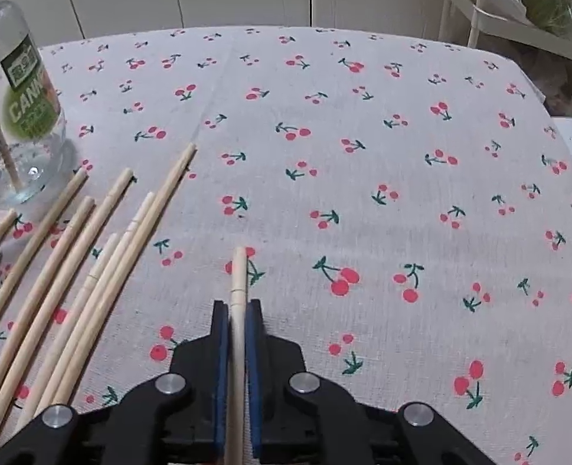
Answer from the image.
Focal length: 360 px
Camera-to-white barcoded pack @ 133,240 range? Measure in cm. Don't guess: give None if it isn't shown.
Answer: None
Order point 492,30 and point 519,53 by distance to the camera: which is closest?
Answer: Point 492,30
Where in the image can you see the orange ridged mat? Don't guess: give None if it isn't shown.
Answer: None
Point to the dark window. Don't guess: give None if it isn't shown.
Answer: None
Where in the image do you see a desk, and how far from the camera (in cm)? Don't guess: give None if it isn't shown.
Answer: 353,137, 18.5 cm
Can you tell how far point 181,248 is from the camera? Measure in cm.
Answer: Roughly 14.8 cm
